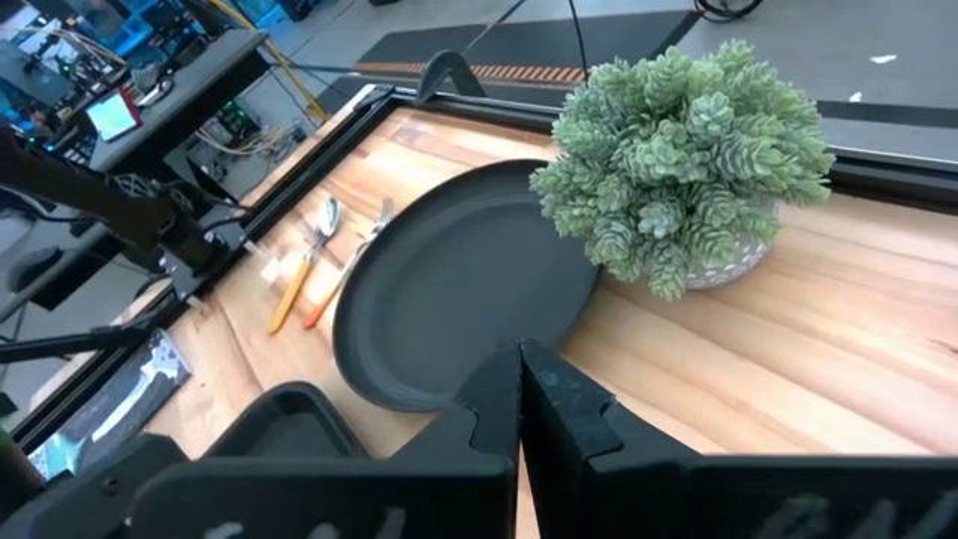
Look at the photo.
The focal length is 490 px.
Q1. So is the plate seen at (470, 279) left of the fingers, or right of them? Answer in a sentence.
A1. In this image, the plate seen at (470, 279) sits on the gripper's left.

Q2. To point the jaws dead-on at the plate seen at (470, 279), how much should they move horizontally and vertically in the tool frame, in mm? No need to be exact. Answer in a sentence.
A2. In the gripper frame, pointing the fingers straight at the plate seen at (470, 279) calls for a shift of 15 mm left and 98 mm down.

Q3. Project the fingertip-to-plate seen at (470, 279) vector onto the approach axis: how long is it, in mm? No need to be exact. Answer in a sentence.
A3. The approach-axis offset between the TCP and the plate seen at (470, 279) is 301 mm.

